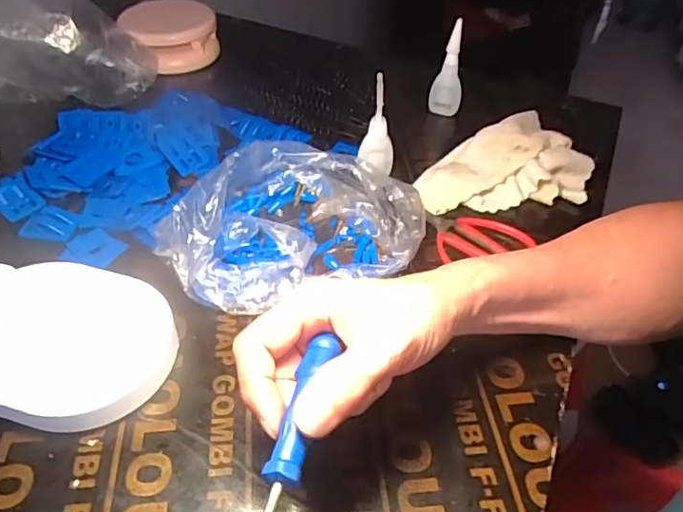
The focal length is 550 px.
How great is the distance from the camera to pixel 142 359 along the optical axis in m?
0.39

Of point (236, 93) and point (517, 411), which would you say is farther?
point (236, 93)

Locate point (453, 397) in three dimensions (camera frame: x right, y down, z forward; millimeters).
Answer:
(79, 100, 389)

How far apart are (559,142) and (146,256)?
41.2 cm

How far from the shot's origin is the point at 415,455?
359mm

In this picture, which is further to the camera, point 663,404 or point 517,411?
point 663,404

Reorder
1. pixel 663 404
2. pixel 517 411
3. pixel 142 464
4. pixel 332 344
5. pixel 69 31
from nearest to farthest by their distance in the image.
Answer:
pixel 332 344 → pixel 142 464 → pixel 517 411 → pixel 69 31 → pixel 663 404

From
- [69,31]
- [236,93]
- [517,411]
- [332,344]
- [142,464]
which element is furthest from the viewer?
[236,93]

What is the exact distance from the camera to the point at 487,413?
38.1 cm

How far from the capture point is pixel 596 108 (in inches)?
26.29

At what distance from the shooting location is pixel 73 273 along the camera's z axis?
417 millimetres

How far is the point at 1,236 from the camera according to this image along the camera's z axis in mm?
473

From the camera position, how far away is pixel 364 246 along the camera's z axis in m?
0.49

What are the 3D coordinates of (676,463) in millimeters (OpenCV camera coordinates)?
(422, 261, 697)

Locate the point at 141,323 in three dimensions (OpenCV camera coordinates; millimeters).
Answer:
(-148, 50, 407)

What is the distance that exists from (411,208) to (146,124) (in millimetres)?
311

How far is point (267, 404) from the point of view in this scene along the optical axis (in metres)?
0.28

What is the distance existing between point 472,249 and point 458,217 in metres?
0.04

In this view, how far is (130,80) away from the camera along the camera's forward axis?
0.65m

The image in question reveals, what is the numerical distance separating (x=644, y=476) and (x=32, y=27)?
909 mm

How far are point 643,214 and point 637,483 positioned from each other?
506 mm

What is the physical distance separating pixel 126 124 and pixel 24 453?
0.35 m
